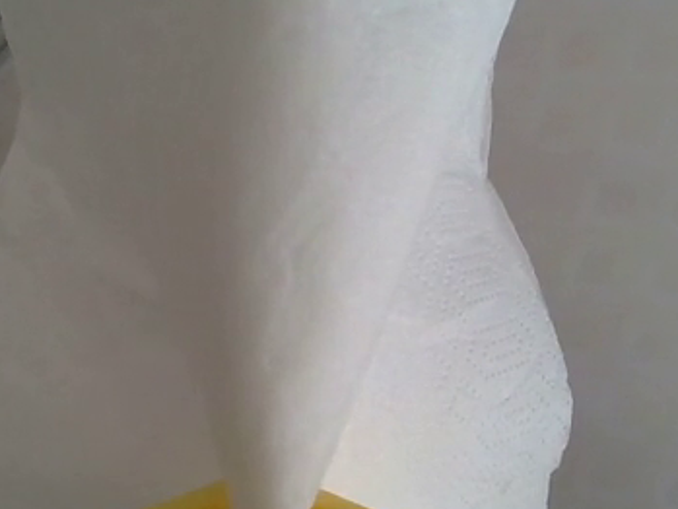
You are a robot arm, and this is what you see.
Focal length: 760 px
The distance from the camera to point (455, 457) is 0.12 m.
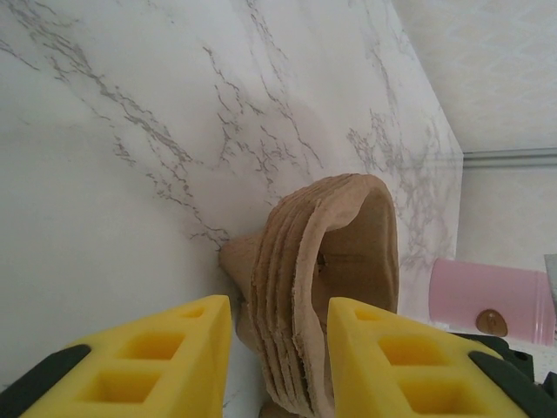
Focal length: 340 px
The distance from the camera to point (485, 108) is 0.58 m.
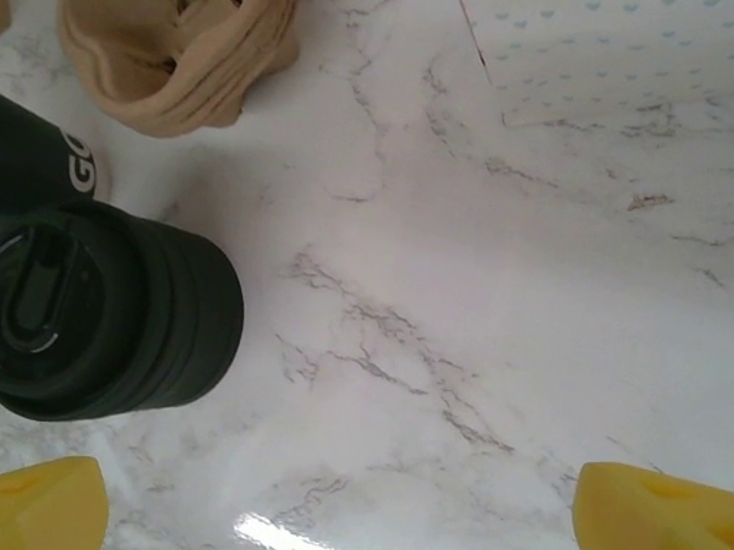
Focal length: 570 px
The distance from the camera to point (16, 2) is 0.37 m.
